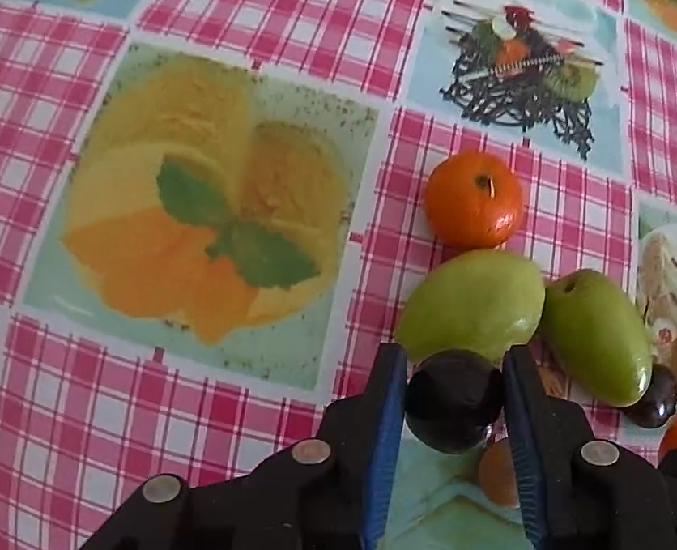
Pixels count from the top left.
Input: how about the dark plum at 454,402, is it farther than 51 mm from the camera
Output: Yes
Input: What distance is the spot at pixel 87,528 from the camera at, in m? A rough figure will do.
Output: Around 0.14 m
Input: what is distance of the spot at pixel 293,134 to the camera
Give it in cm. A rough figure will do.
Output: Around 19 cm
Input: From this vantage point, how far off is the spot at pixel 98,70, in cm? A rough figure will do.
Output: Around 18 cm
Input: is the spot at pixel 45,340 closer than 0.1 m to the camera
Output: No
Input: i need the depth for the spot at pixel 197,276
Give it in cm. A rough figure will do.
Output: Around 17 cm
